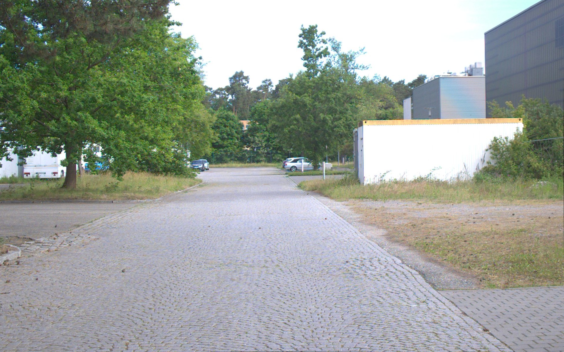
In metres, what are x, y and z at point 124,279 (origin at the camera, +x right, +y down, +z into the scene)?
(-1.97, 1.35, 12.78)

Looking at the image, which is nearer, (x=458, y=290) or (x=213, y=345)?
(x=213, y=345)

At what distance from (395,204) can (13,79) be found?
14.8 meters

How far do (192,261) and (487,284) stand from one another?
4715 mm

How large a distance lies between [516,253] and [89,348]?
356 inches

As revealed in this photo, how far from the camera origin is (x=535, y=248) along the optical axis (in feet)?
52.5

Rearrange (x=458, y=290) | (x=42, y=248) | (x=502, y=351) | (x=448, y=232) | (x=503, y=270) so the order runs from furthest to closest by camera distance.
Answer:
(x=448, y=232)
(x=42, y=248)
(x=503, y=270)
(x=458, y=290)
(x=502, y=351)

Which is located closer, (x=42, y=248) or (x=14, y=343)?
(x=14, y=343)

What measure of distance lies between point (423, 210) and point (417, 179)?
11.9 meters

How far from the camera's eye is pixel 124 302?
416 inches

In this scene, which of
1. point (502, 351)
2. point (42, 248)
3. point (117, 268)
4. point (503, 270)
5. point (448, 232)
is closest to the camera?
point (502, 351)

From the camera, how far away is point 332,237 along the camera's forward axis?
18983mm

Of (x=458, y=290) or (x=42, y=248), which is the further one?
(x=42, y=248)

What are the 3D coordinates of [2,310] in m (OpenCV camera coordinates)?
(-2.82, 1.39, 10.23)

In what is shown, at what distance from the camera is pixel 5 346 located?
8323 mm

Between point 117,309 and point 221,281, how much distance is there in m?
2.34

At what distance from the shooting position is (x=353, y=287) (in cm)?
1160

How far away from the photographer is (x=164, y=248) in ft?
56.0

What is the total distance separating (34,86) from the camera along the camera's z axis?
35181 millimetres

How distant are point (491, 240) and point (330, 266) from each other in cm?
513

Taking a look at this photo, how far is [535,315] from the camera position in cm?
955

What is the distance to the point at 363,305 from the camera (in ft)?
33.5

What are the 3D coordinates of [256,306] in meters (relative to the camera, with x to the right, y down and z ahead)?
(-0.24, 1.36, 10.24)
